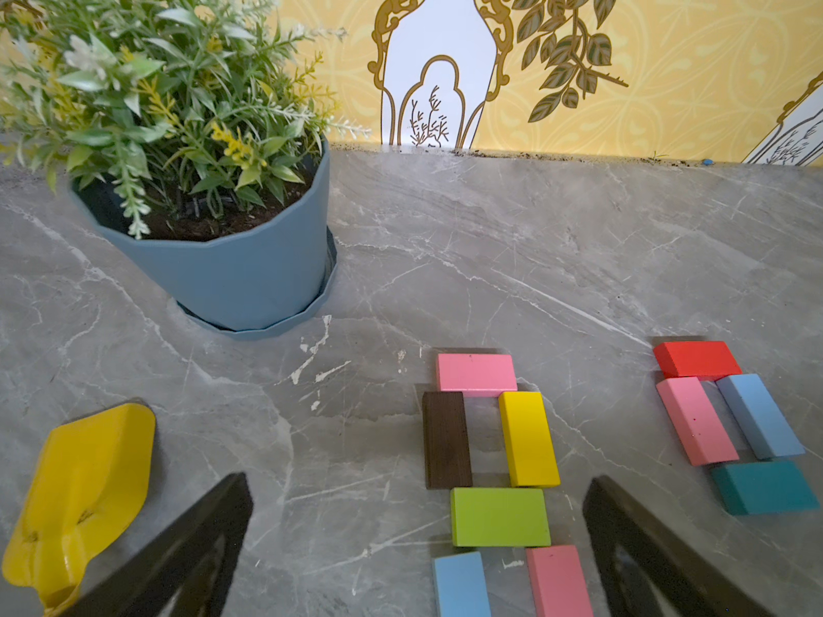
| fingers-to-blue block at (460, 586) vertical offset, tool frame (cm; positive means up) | -14.0 |
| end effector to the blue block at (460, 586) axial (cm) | 4.4 |
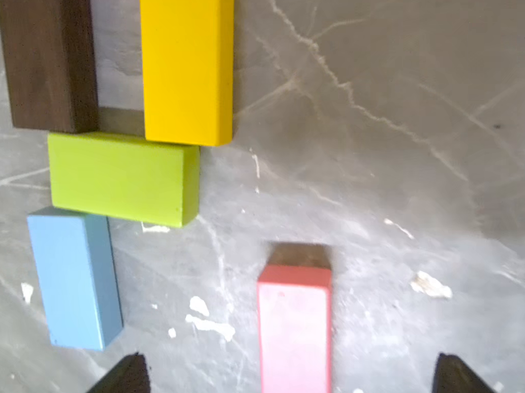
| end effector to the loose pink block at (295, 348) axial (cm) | 3.2 |
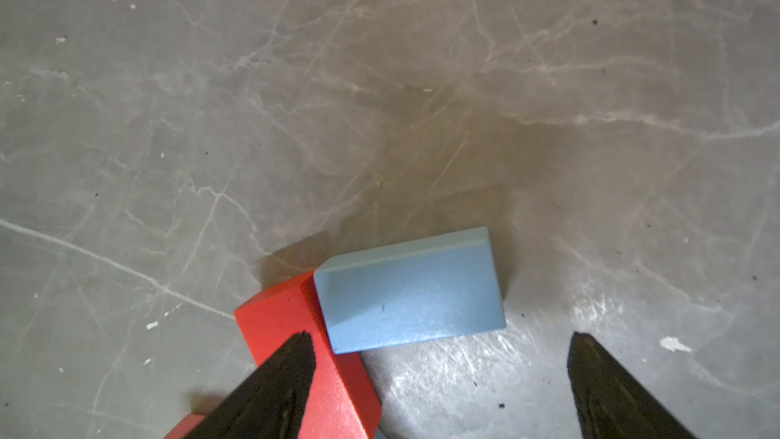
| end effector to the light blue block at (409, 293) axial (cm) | 1.3 |
